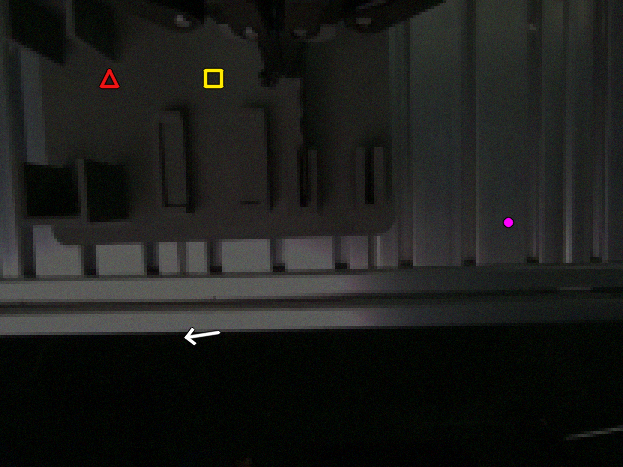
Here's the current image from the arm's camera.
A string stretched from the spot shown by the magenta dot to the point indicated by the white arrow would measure 0.99 m.
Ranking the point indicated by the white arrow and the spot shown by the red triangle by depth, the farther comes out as the point indicated by the white arrow.
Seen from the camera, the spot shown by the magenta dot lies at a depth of 0.24 m.
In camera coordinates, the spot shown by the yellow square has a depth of 0.23 m.
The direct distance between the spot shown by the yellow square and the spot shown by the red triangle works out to 0.06 m.
